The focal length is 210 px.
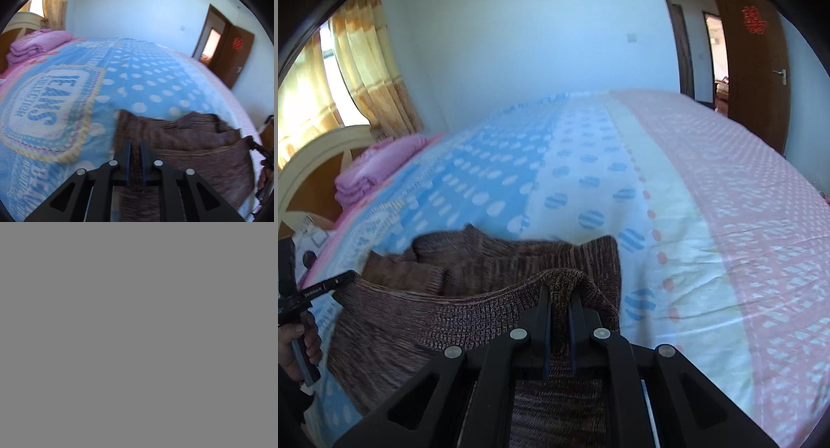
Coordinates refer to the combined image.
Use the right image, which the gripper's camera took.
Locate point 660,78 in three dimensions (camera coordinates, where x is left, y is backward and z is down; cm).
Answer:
(-97.0, -139.5, -148.9)

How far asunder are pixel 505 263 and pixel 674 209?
197 millimetres

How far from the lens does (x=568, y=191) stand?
283mm

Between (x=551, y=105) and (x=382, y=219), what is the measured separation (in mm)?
805

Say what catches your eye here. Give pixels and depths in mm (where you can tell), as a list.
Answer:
- pink patterned sheet (744, 206)
- garment (471, 310): 151 mm
- headboard (309, 165)

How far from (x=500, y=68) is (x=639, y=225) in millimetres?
2124

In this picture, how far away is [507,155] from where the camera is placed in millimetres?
447

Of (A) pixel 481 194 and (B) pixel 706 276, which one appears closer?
(B) pixel 706 276

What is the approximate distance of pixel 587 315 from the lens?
0.296 feet

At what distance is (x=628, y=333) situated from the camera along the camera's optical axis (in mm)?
142

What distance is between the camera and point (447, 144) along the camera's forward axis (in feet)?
2.614

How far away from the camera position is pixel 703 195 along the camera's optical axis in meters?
0.226

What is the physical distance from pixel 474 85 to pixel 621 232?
2.235 m

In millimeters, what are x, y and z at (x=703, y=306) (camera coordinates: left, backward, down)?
(-121, -137, 57)

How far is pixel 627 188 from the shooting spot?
0.862ft

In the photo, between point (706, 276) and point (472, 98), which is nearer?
point (706, 276)

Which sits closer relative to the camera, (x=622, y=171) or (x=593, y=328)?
(x=593, y=328)

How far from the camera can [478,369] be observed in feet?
0.204
